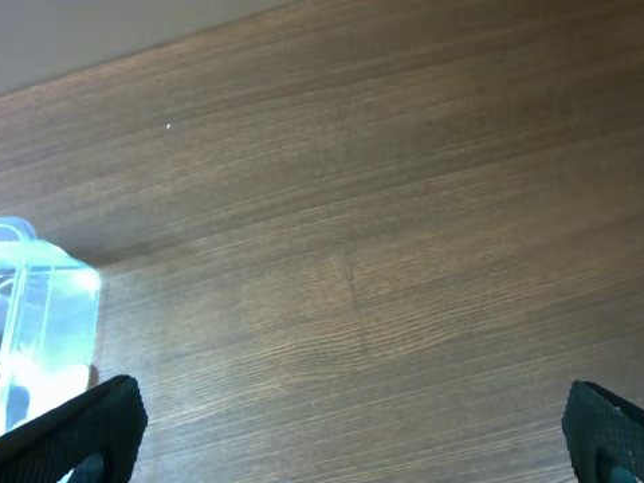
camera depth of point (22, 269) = 41cm
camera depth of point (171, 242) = 41cm
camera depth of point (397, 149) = 40cm
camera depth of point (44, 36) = 44cm
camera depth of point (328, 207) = 40cm
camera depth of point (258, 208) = 41cm
